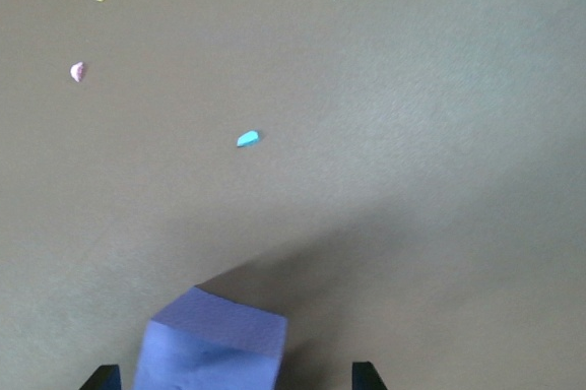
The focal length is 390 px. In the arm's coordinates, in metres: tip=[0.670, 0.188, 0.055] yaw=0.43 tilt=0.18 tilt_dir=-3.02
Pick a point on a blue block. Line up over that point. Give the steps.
Blue block: at (212, 349)
Going straight down, the gripper lands at: (238, 366)
Gap right in the picture ~ -0.010 m
Gap up in the picture ~ 0.007 m
Picture right, in the arm's axes = (cos(yaw), sin(yaw)) = (cos(0.43), sin(0.43)) = (0.909, 0.417)
Picture up, in the arm's axes = (-sin(yaw), cos(yaw)) = (-0.417, 0.909)
Move = gap right * picture right + gap up * picture up = -0.010 * (0.909, 0.417) + 0.007 * (-0.417, 0.909) = (-0.012, 0.002) m
Target = tip + move = (0.670, 0.188) + (-0.012, 0.002) = (0.658, 0.190) m
Distance to move = sqrt((-0.012)**2 + 0.002**2) = 0.012 m
Lined up before moving (within 0.02 m)? 0.012 < 0.02, so yes
